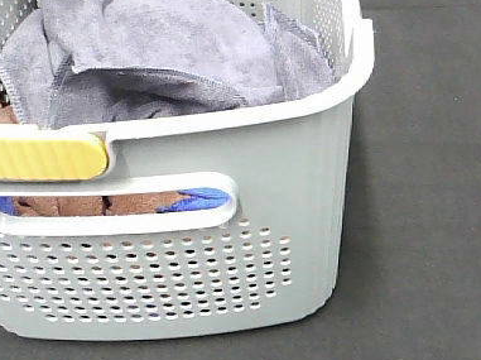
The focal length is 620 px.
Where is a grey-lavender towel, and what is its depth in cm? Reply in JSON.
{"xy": [143, 46], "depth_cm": 51.1}
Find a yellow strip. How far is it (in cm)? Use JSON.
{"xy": [17, 154], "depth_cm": 25.9}
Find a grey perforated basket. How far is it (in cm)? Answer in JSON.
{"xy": [181, 267], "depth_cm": 34.4}
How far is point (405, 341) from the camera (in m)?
0.416
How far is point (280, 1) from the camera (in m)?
0.592
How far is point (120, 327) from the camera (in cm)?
38.9
